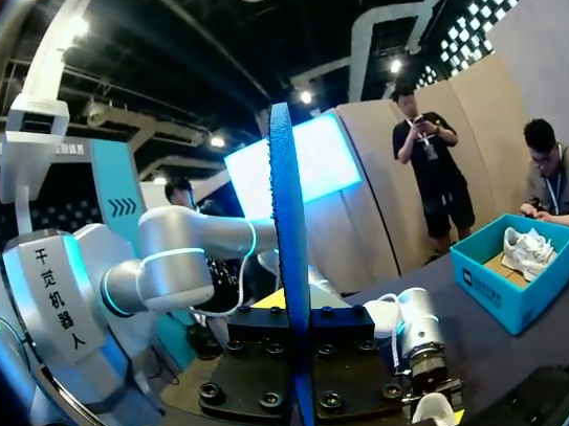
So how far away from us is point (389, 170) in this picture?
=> Approx. 177.9 cm
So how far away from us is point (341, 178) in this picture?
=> Approx. 178.2 cm
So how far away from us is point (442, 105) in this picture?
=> Approx. 167.3 cm
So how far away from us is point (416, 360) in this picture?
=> Approx. 29.8 cm
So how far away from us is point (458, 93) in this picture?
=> Approx. 158.8 cm
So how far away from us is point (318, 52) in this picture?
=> Approx. 367.0 cm
